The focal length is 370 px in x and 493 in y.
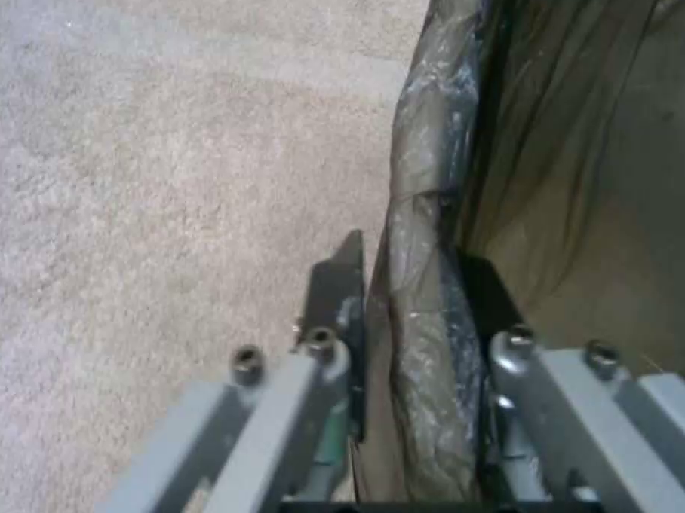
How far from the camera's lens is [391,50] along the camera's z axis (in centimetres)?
42.3

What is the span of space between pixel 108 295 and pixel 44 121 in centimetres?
14.5

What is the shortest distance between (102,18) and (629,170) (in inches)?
18.22

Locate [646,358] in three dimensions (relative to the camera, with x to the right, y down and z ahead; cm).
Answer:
(19.0, 4.8, 22.7)

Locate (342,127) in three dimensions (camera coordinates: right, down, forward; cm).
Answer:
(0.1, -9.8, 37.8)

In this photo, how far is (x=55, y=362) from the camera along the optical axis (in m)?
0.268

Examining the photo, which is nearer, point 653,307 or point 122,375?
point 653,307

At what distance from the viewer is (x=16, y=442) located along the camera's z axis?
25.1 centimetres

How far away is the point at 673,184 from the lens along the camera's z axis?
0.632 ft

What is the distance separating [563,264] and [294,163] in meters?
0.232

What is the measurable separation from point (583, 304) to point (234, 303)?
0.253 m

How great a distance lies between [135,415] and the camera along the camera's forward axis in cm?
26.7

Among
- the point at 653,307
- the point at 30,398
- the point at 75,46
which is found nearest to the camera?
the point at 653,307

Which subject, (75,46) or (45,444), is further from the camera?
(75,46)

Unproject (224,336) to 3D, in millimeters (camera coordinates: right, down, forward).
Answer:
(-92, 47, 293)

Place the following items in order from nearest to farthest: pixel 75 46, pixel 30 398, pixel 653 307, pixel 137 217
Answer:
pixel 653 307 → pixel 30 398 → pixel 137 217 → pixel 75 46

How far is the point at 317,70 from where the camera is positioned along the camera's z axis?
0.397m

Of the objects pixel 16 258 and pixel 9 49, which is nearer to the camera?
pixel 16 258

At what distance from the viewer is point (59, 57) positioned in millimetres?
355

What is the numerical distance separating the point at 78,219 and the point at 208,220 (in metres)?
0.102

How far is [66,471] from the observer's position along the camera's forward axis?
250 millimetres

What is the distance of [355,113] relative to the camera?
0.387 m

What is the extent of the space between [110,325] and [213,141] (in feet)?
0.483
